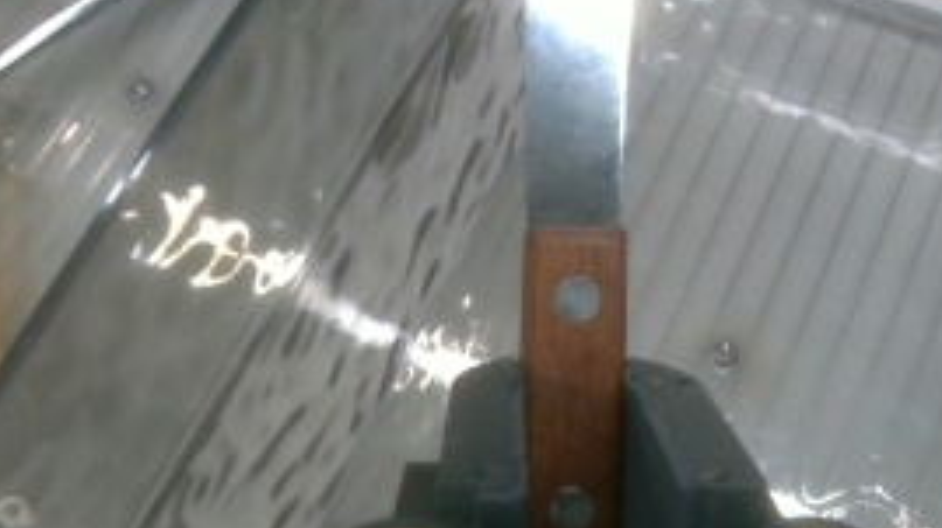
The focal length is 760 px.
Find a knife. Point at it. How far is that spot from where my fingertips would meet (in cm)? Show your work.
Where the fingertips would meet: at (563, 416), depth: about 11.2 cm
Knife: at (579, 82), depth: about 8.6 cm
Forward = object depth - fingertip depth = 8.6 - 11.2 = -2.6 cm
Right of the fingertips: about 0.0 cm
Down from the fingertips: about -3.9 cm
Straight-line distance = sqrt(forward^2 + right^2 + down^2) = sqrt((-2.6)^2 + 0.0^2 + (-3.9)^2) = 4.7 cm
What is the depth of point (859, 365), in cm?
19.4
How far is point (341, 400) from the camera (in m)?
0.170
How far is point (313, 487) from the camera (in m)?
0.176
